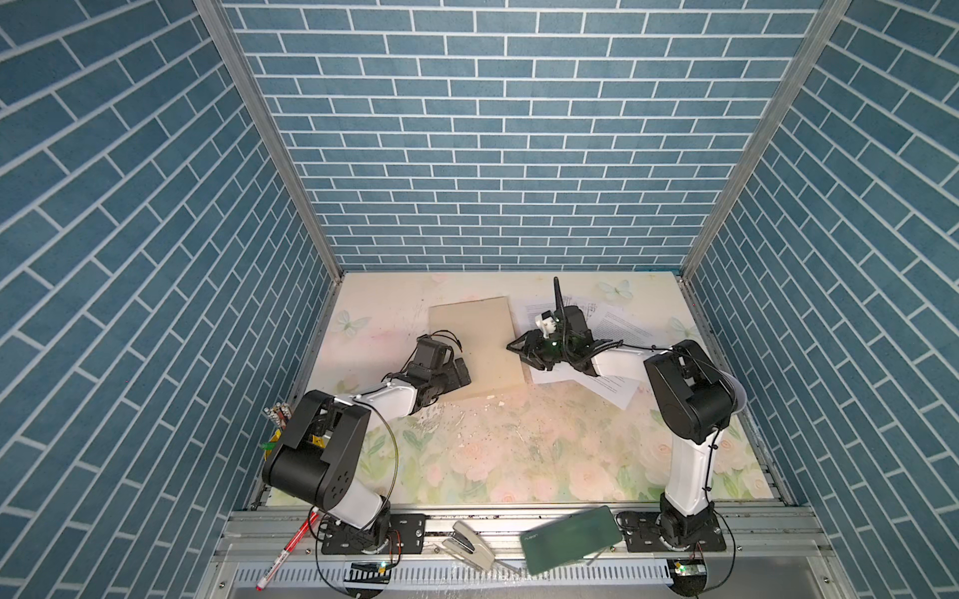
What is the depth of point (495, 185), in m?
1.028
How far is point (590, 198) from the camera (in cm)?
106.5
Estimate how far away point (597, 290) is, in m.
1.212
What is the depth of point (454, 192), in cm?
105.3
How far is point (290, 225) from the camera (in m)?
1.018
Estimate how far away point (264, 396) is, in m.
0.896
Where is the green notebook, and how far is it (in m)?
(557, 543), 0.738 m
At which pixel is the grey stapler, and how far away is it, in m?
(464, 542), 0.724 m
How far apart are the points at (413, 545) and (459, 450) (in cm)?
20.6
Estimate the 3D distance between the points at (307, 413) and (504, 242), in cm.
83.0
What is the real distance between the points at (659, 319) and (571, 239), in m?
0.365
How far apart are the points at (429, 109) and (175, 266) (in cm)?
61.0
